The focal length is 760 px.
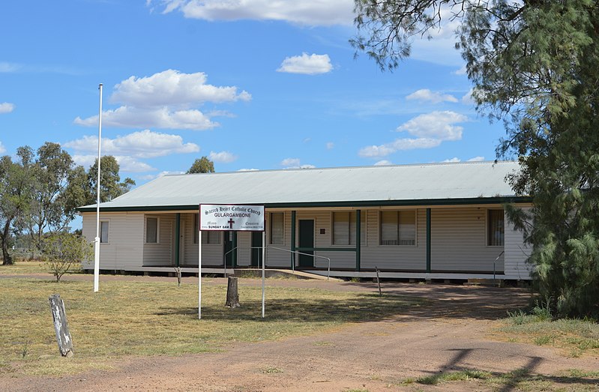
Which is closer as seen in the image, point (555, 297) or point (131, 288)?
point (555, 297)

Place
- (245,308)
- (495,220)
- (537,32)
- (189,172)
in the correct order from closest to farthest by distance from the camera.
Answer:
(537,32) → (245,308) → (495,220) → (189,172)

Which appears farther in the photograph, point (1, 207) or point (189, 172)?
point (189, 172)

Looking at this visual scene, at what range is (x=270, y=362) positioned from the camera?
9.62 meters

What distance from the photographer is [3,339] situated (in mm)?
11961

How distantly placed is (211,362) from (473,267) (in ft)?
61.5

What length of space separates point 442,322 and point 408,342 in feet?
9.65

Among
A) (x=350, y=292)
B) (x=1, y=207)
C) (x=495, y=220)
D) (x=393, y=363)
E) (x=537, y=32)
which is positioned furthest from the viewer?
(x=1, y=207)

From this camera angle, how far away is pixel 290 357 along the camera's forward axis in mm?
10039

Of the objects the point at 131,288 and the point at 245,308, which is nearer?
the point at 245,308

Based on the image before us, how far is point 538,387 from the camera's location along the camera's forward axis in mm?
8117

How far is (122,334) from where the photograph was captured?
12570 millimetres

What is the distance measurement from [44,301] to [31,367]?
9.47 meters

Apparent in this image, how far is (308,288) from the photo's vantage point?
74.6 feet

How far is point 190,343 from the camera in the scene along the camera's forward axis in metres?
11.5

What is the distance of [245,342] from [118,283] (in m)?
14.6

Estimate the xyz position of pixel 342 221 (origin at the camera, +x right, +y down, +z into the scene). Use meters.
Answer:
(1.67, 1.00, 29.70)

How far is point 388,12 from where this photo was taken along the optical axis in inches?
639

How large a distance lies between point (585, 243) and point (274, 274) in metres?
15.5

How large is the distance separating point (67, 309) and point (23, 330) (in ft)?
11.2

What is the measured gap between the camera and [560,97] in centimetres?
1381

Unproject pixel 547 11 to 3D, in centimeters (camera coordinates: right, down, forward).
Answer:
(460, -342, 1410)

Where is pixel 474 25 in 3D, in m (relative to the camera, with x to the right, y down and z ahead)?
(3.66, -3.56, 15.88)
